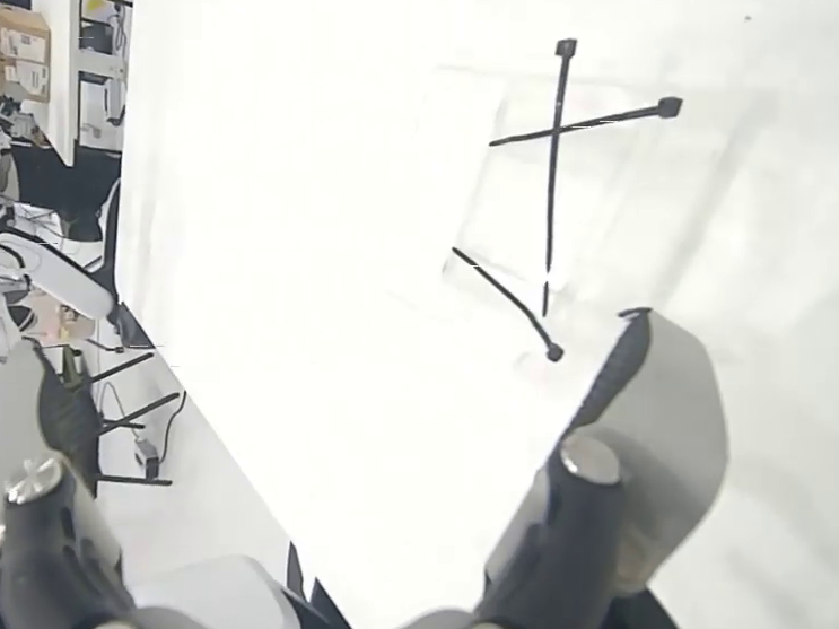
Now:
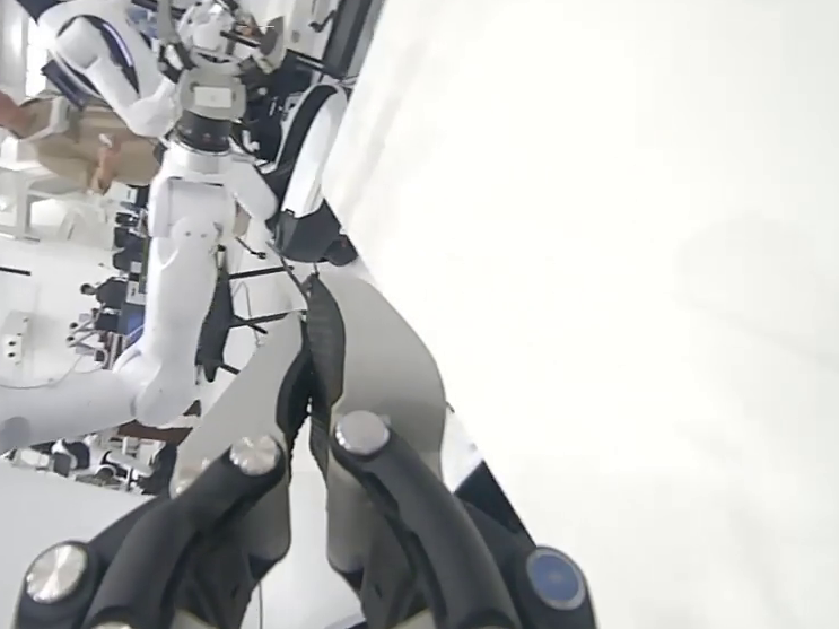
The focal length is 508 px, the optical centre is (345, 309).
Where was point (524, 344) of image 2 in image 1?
[281, 399]
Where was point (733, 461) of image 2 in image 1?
[405, 456]
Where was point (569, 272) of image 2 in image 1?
[291, 329]
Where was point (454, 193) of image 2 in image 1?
[208, 276]
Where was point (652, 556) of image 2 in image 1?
[384, 552]
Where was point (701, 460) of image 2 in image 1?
[391, 462]
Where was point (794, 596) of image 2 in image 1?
[453, 549]
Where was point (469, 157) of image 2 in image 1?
[210, 242]
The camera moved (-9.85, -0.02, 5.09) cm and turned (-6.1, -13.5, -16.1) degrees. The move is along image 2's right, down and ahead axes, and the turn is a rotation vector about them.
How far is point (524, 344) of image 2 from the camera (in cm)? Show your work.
Match in image 1: (281, 399)
Lens distortion: small
With the camera's turn undone = (281, 399) rotated by (6.1, 13.5, 16.1) degrees = (385, 340)
Shift in x = 385 - 524 = -139 px
Pixels from centre = 385 - 345 = 40 px
Depth = (focal length * move right - pixels from centre * move ahead) / shift = (508 * (-9.85) - 40 * 5.09) / (-139) = (-5003.8 - 203.6) / (-139) = -5207.4 / (-139) = 37.5 cm
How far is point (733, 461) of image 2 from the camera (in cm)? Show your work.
Match in image 1: (405, 456)
Lens distortion: small
With the camera's turn undone = (405, 456) rotated by (6.1, 13.5, 16.1) degrees = (490, 433)
Shift in x = 490 - 733 = -243 px
Pixels from centre = 490 - 345 = 145 px
Depth = (focal length * move right - pixels from centre * move ahead) / shift = (508 * (-9.85) - 145 * 5.09) / (-243) = (-5003.8 - 738.05) / (-243) = -5741.85 / (-243) = 23.6 cm
